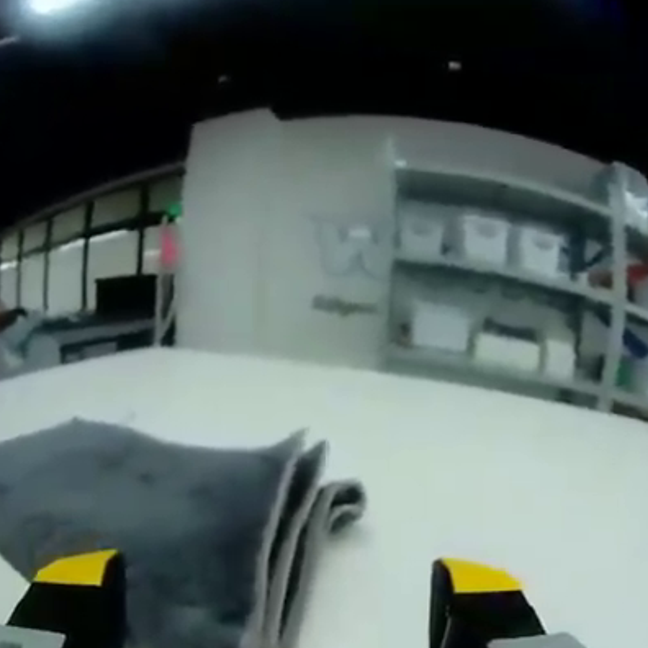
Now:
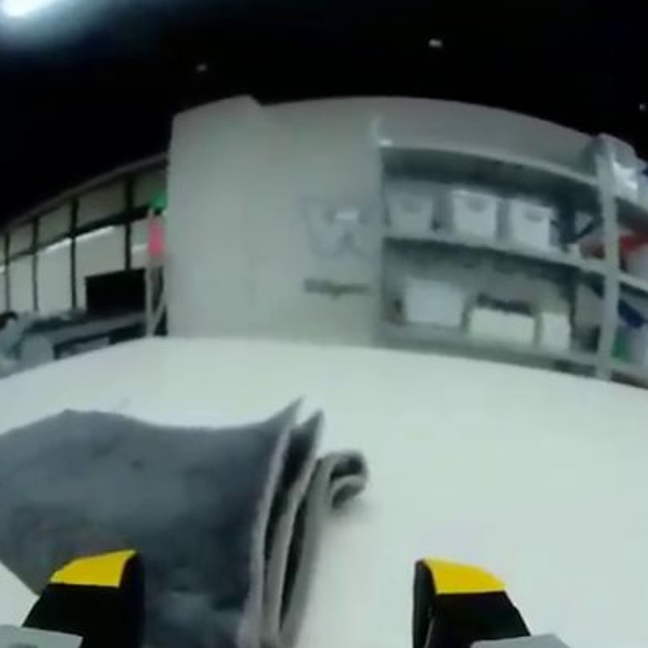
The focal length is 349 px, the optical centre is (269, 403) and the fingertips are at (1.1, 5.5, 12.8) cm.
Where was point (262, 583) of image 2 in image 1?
[265, 602]
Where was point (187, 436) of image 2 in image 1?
[194, 454]
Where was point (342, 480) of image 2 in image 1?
[342, 508]
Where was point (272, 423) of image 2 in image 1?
[278, 449]
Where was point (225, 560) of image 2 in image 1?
[229, 578]
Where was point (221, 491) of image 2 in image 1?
[227, 512]
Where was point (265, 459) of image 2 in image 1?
[272, 485]
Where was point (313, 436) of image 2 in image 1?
[317, 465]
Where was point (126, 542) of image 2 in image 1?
[125, 550]
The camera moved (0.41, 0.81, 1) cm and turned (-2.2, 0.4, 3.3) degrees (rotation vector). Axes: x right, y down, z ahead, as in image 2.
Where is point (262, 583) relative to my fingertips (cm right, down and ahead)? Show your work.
In image 1: (265, 602)
Lens distortion: too large to triangulate
Estimated depth ≈ 12.0 cm
Right of the camera ≈ -0.2 cm
Down from the camera ≈ 6.9 cm
Offset = (right, down, depth) − fingertips = (-0.2, 6.9, 12.0) − (1.1, 5.5, 12.8) = (-1.3, 1.4, -0.8) cm
Between the fingers? maybe
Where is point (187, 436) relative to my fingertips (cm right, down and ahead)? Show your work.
In image 1: (194, 454)
Lens distortion: small
Corrected for the turn = (194, 454) rotated by (2.2, -0.4, -3.3) degrees = (195, 445)
Disparity in y = 445 − 436 = 9 px, too small to triangulate
Estimated depth ≈ 25.5 cm
Right of the camera = (x − centre x) × depth ÷ focal length = (187 − 269) × 25.5 ÷ 349 = -6.0 cm
Down from the camera = (y − centre y) × depth ÷ focal length = (436 − 403) × 25.5 ÷ 349 = 2.4 cm
Offset = (right, down, depth) − fingertips = (-6.0, 2.4, 25.5) − (1.1, 5.5, 12.8) = (-7.1, -3.1, 12.7) cm
Between the fingers? no
